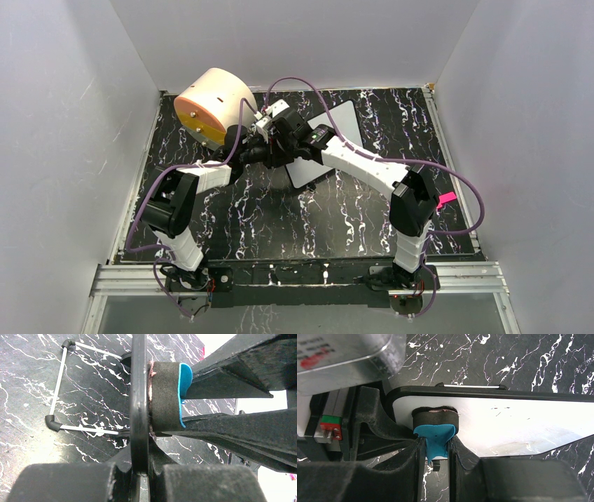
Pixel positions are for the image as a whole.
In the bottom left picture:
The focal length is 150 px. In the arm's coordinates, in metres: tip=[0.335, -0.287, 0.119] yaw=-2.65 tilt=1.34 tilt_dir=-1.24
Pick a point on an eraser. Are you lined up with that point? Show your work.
Eraser: pixel (167, 397)
Where the gripper would land if it went straight down: (105, 455)
Offset right in the image ≈ -0.037 m (measured in the arm's xy plane; from this camera angle, the point appears right of the landing spot)
Offset up in the image ≈ -0.005 m (measured in the arm's xy plane; from this camera angle, the point appears above the landing spot)
Image right, in the arm's axes = (cos(yaw), sin(yaw)) = (cos(-2.65), sin(-2.65)) = (-0.882, -0.472)
Image up, in the arm's axes = (-sin(yaw), cos(yaw)) = (0.472, -0.882)
Move = offset right × image right + offset up × image up = -0.037 × (-0.882, -0.472) + (-0.005) × (0.472, -0.882) = (0.030, 0.022) m
Goal = tip + move = (0.335, -0.287) + (0.030, 0.022) = (0.365, -0.265) m
Distance to move = √(0.030² + 0.022²) = 0.037 m
Lined up (within 0.02 m)? 0.037 ≥ 0.02, so no
